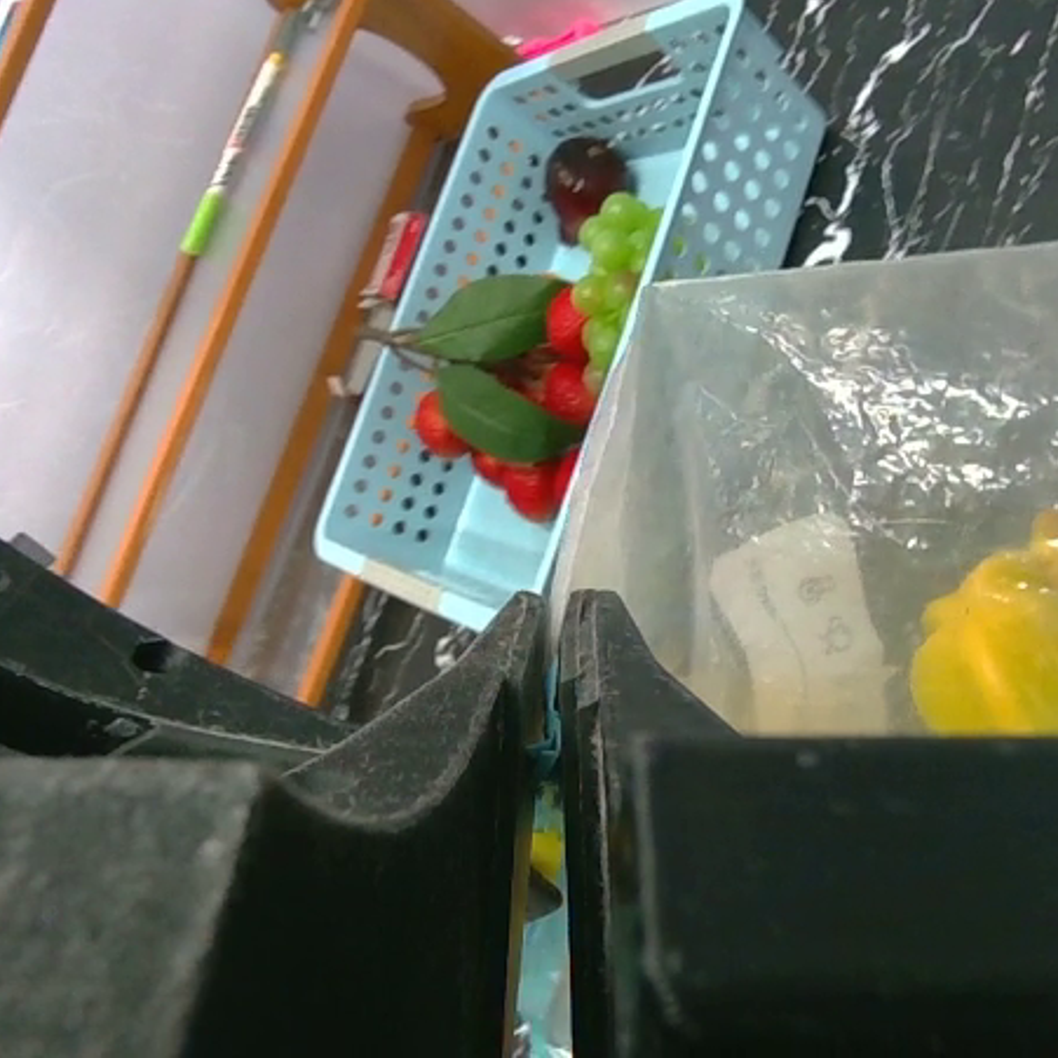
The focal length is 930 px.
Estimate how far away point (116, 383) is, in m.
0.651
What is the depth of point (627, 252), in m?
0.403
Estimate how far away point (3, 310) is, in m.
0.604
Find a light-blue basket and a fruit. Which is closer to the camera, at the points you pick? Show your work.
Light-blue basket: pixel (719, 132), depth ≈ 38.8 cm
Fruit: pixel (432, 430), depth ≈ 47.7 cm
Depths: 38.8 < 47.7
Closer: light-blue basket
